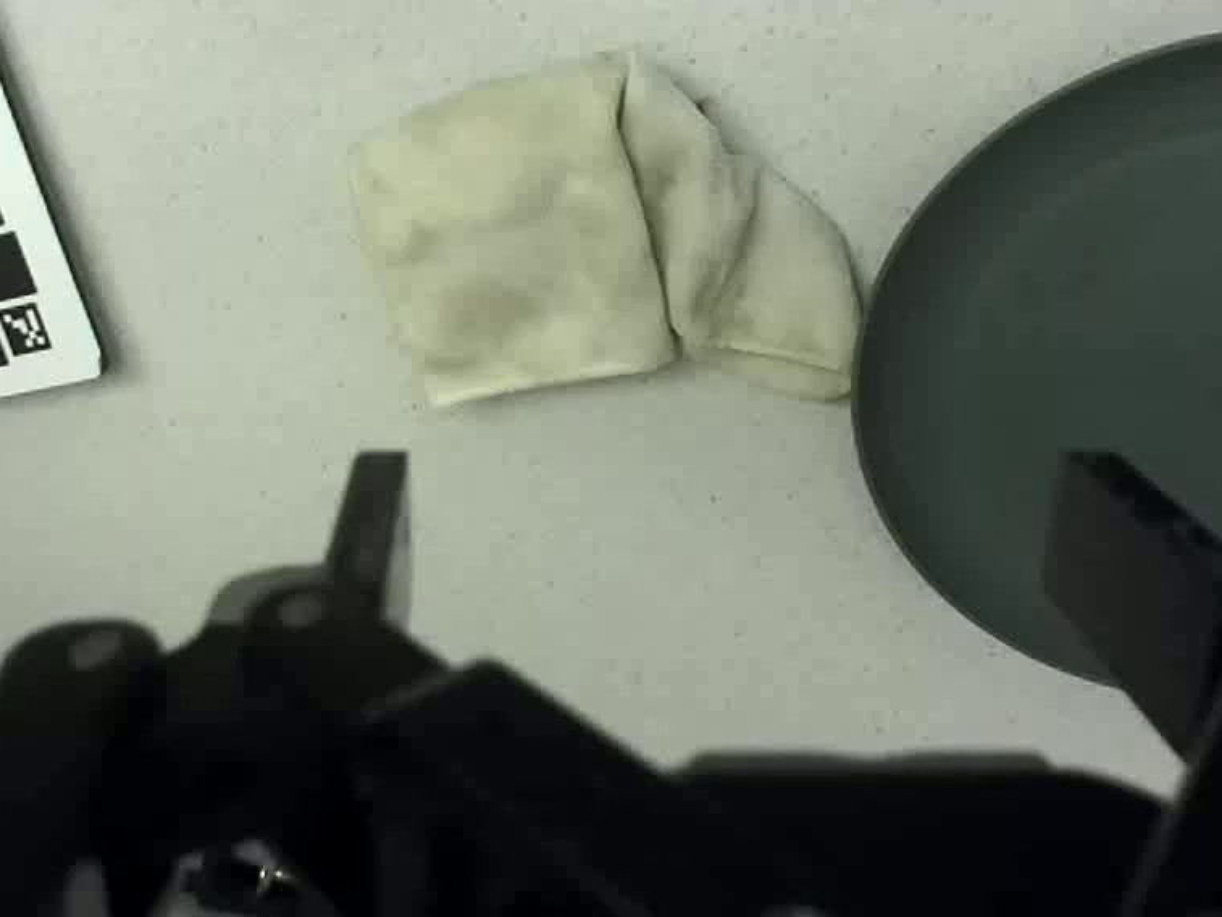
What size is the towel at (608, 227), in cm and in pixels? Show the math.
True size: about 18.6 cm
Opposite edges: (360, 232), (832, 224)
Size in pixels = sqrt((832 - 360)^2 + (232 - 224)^2) = 472 px
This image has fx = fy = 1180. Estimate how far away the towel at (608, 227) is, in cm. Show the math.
Distance = focal length * true size / size in pixels = 1180 * 18.6 / 472 = 46.5 cm
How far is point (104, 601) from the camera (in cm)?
64.0
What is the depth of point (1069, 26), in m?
0.409
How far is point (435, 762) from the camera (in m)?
0.088
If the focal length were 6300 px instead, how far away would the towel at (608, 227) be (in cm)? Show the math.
Distance = focal length * true size / size in pixels = 6300 * 18.6 / 472 = 248.3 cm
